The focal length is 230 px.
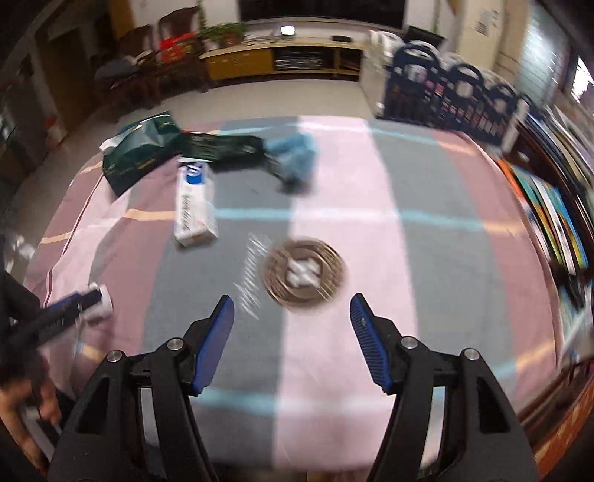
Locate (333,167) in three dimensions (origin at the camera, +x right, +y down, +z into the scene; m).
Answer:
(0.057, -0.105, 0.314)

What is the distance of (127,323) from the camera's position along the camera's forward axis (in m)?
0.197

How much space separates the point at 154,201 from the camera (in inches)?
11.52

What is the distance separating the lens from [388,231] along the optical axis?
253 millimetres

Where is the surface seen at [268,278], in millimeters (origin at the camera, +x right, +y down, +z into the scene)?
(-26, 38, 228)

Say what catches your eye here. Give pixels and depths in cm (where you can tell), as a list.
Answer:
- tissue (98, 302)
- book-covered table (550, 208)
- mask (297, 158): 25.8 cm
- box (195, 206): 25.6 cm

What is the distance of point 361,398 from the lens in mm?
159

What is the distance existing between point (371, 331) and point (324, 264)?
14.9 centimetres

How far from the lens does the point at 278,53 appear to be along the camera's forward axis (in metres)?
1.530

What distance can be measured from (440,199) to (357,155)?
145 mm

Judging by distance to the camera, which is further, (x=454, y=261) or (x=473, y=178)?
(x=473, y=178)

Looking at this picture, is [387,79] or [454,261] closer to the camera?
[454,261]

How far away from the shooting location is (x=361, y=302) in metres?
0.106

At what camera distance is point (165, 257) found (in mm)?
244

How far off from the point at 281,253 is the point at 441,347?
19.9 centimetres

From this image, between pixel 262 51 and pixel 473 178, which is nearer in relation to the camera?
pixel 473 178

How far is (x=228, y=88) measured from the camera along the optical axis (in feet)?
5.708

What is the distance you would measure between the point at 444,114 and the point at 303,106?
1.001 meters
